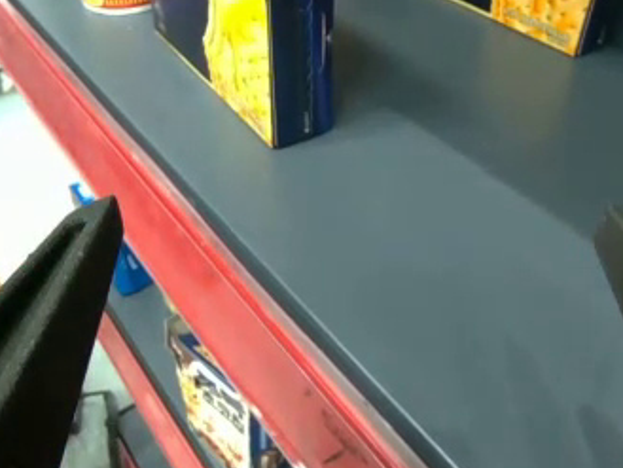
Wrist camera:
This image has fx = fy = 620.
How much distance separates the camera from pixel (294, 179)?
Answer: It's roughly 0.302m from the lens.
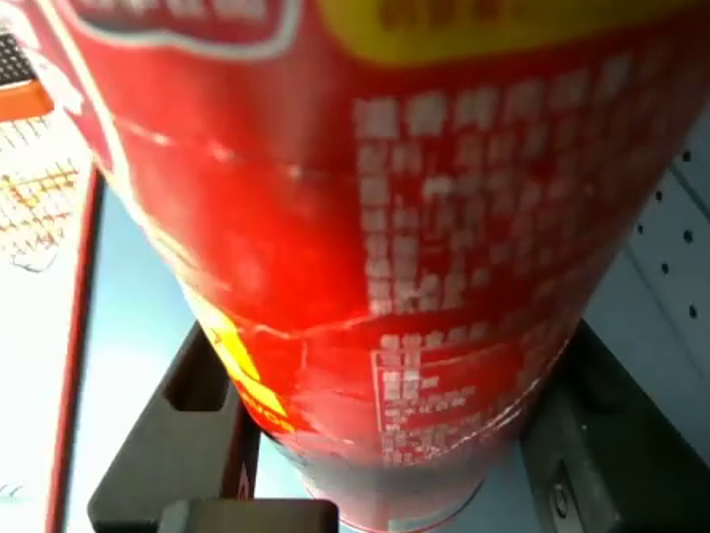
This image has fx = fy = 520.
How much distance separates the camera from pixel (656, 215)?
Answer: It's roughly 0.282m from the lens.
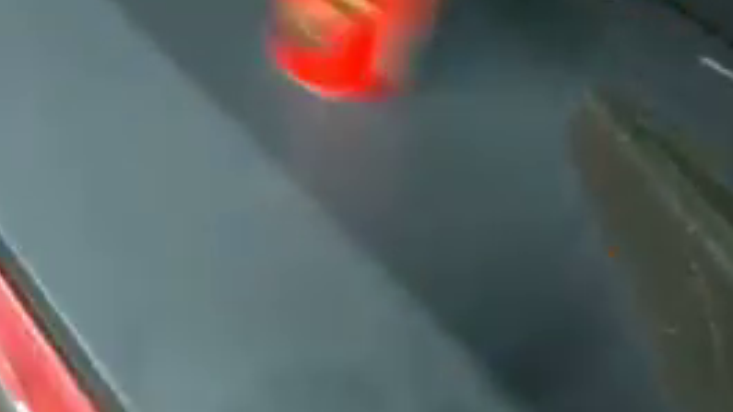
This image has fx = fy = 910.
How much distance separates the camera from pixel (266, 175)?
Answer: It's roughly 0.424m from the lens.
